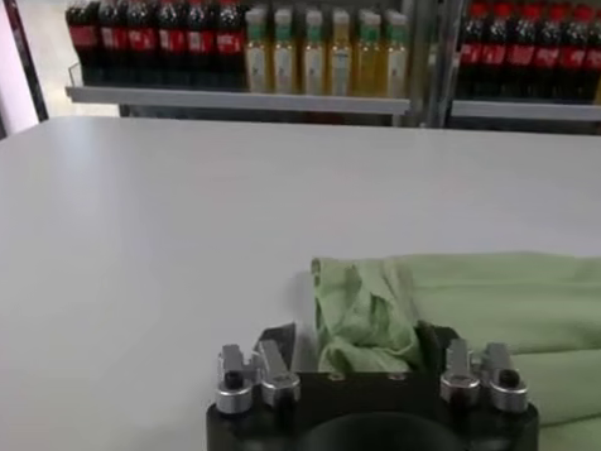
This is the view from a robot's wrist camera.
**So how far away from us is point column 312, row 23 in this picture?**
1050 millimeters

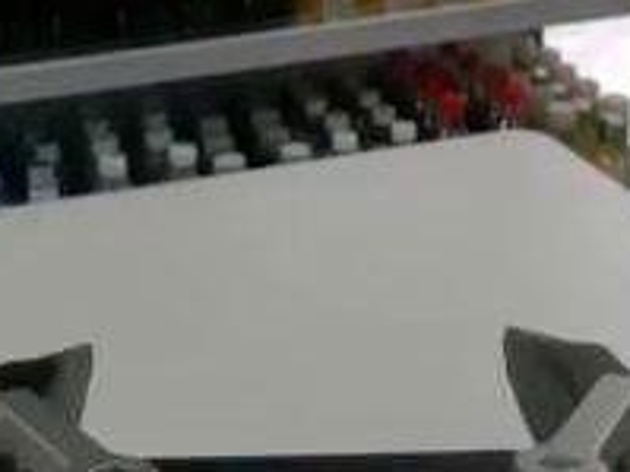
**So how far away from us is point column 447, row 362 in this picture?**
469 millimeters

